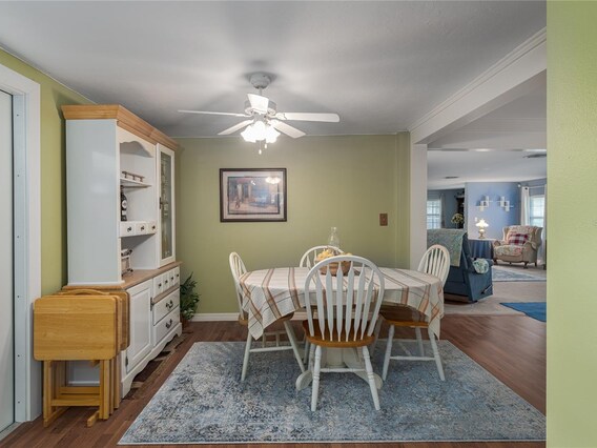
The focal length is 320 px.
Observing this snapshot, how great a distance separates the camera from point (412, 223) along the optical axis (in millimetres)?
3597

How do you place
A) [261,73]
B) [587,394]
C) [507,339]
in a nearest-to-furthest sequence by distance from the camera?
[587,394] < [261,73] < [507,339]

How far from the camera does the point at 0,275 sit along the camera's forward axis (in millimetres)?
1827

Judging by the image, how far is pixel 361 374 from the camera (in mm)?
2254

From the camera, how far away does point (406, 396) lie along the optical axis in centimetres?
213

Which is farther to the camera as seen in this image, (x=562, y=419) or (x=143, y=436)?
(x=143, y=436)

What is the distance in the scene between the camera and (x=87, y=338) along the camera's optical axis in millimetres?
1888

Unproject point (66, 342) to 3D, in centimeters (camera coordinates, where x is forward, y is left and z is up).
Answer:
(190, 137, -70)

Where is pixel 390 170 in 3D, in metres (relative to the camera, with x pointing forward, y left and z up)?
(3.81, -1.08, 0.62)

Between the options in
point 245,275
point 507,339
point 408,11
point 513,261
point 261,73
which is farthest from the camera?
point 513,261

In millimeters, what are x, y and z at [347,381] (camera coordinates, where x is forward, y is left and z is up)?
(2304, -346, -1115)

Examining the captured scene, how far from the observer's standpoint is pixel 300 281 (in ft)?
7.56

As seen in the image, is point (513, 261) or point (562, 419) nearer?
point (562, 419)

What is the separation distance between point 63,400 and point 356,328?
6.03ft

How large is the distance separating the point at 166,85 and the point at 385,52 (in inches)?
60.8

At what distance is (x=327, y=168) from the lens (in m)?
3.78

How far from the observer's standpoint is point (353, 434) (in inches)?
69.3

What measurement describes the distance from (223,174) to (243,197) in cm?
35

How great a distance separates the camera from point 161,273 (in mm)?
2801

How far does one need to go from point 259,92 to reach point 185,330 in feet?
8.30

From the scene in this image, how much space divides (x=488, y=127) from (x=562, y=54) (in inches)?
127

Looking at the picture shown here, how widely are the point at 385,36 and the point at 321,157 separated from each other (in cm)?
205

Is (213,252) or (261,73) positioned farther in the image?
(213,252)
